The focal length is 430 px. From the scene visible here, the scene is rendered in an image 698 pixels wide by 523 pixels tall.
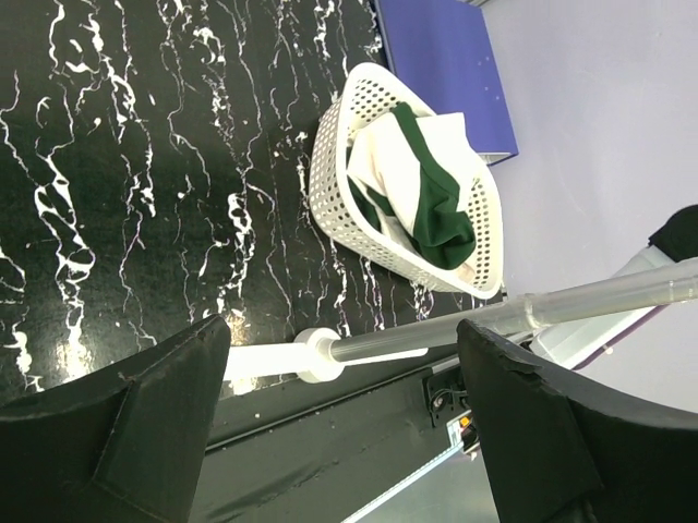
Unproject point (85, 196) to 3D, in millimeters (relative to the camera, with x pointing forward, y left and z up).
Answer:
(345, 217, 56)

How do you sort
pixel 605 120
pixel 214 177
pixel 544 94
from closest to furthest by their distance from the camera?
pixel 214 177, pixel 605 120, pixel 544 94

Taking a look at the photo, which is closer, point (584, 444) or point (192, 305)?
point (584, 444)

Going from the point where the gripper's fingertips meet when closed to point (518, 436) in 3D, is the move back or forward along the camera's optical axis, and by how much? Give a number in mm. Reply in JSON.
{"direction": "back", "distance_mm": 51}

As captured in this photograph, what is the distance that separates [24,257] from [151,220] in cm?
9.9

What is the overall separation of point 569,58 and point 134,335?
90.6cm

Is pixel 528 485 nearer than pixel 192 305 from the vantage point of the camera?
Yes

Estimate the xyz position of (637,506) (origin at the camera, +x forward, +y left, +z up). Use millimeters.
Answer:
(62, -42, -35)

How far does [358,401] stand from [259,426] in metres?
0.136

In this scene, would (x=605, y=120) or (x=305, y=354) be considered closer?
(x=305, y=354)

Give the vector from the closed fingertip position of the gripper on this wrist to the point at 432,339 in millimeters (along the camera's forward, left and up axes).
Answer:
(207, -70, -43)

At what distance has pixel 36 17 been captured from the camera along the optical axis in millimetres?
346

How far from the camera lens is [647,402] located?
7.8 centimetres

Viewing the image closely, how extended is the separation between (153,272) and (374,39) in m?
0.547

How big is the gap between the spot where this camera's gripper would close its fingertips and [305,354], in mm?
304

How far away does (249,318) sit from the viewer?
0.429 meters

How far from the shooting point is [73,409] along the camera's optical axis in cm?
6.4

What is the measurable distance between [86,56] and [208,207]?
0.537 feet

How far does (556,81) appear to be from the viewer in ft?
2.781

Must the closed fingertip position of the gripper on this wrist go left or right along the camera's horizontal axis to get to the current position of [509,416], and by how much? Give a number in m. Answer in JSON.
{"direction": "right", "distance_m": 0.041}

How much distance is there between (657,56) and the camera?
73.4 centimetres

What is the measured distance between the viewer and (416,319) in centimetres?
62.4

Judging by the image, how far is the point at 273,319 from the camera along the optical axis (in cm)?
44.9

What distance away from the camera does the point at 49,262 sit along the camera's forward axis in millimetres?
318

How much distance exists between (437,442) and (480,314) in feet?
1.139

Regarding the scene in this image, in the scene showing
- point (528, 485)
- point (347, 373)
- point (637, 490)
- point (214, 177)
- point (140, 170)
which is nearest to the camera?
point (637, 490)

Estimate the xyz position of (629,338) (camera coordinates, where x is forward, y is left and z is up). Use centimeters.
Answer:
(78.2, -52.0, -13.6)
